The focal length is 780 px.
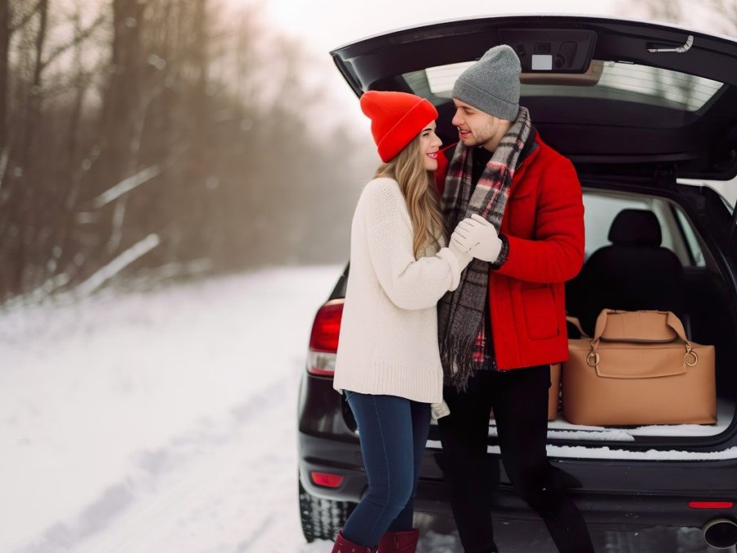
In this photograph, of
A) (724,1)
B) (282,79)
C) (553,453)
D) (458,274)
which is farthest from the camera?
(282,79)

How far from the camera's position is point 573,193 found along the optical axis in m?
2.55

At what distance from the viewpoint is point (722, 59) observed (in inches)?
101

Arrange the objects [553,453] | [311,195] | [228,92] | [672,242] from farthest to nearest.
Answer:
[311,195]
[228,92]
[672,242]
[553,453]

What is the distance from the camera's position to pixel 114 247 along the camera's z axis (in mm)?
11175

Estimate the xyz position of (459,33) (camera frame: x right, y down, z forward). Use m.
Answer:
(0.31, -0.82, 2.64)

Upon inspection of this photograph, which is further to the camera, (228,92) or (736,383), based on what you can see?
(228,92)

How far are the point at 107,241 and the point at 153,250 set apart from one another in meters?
2.75

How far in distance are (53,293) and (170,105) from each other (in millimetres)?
5170

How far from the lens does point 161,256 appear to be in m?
14.4

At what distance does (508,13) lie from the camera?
2564mm

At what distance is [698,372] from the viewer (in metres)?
3.00

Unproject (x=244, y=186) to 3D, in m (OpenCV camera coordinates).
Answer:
(-3.27, -2.37, 20.72)

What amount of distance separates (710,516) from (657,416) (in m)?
0.42

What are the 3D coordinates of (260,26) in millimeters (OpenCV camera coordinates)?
(-2682, -6226, 19582)

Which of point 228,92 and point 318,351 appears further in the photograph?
point 228,92

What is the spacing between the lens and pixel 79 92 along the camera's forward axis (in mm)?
9147

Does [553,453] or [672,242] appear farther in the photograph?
[672,242]

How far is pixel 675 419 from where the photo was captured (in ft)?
9.89

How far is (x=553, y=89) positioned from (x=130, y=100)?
920cm

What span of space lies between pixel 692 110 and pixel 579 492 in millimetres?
1610

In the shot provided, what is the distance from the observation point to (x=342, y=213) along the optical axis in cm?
4216

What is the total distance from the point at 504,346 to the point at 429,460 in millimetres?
582
